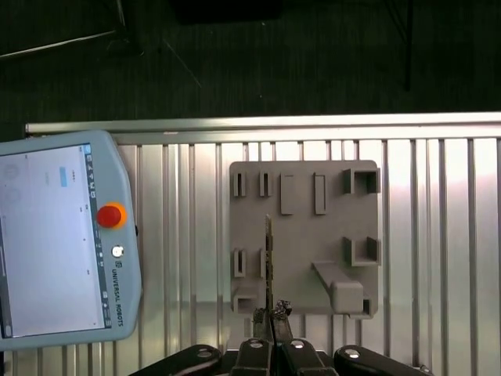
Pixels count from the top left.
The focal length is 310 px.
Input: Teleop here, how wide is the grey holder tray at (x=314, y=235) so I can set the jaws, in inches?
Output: approximately 8.0 in
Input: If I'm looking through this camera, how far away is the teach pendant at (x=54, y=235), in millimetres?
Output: approximately 434 mm
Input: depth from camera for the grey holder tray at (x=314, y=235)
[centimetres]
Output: approximately 43.7 cm
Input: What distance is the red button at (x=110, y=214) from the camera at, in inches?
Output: approximately 16.0 in
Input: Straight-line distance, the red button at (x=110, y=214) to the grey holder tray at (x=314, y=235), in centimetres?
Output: approximately 27.8 cm
